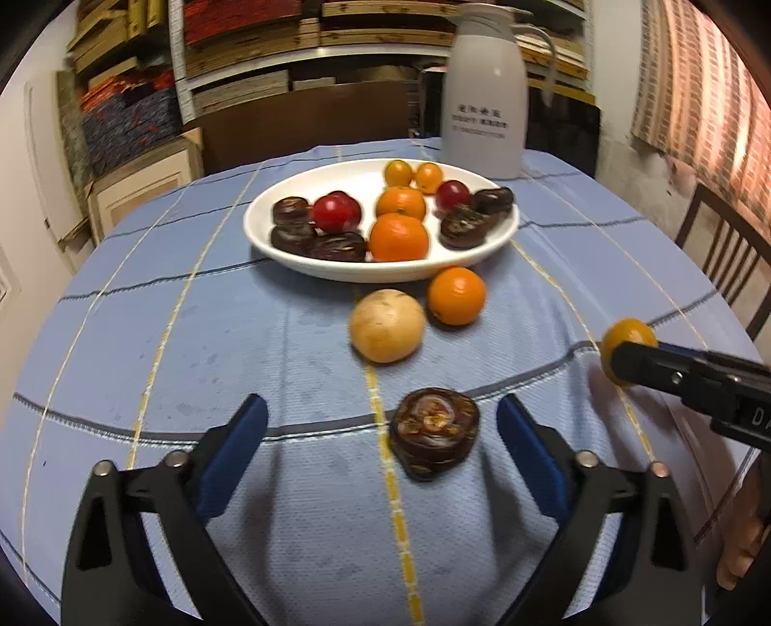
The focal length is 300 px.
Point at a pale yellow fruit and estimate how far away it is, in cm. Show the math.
Pixel: (386, 324)
Edges: (354, 346), (420, 305)
Size in pixels = sqrt((420 - 354)^2 + (346 - 305)^2) = 78 px
True size: about 4.3 cm
Depth = focal length * true size / size in pixels = 300 * 4.3 / 78 = 16.5 cm
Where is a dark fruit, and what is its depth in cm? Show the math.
Pixel: (346, 246)
Edges: (312, 247), (366, 247)
Size in pixels = 366 - 312 = 54 px
True size: about 3.8 cm
Depth = focal length * true size / size in pixels = 300 * 3.8 / 54 = 21.1 cm
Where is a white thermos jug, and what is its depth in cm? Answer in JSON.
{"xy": [485, 81], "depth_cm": 30.0}
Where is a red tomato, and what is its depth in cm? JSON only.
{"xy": [451, 194], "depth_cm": 25.9}
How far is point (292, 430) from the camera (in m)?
0.142
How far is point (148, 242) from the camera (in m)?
0.315
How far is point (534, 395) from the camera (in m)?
0.149
